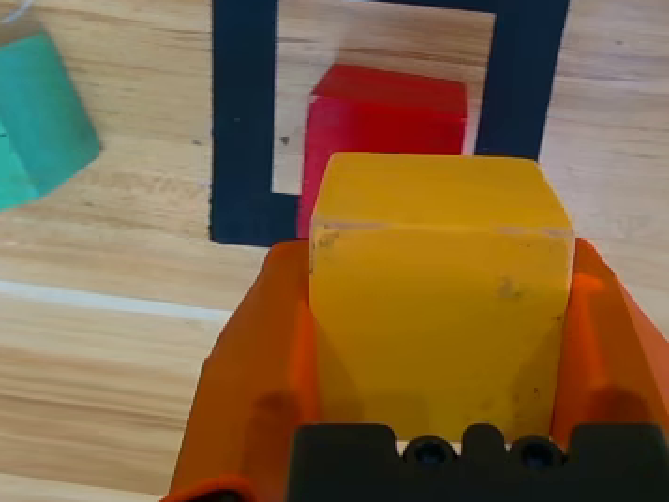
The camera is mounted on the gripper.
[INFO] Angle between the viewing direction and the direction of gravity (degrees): 28
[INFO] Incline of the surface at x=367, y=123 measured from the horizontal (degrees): 3
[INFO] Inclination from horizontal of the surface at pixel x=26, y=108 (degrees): 89
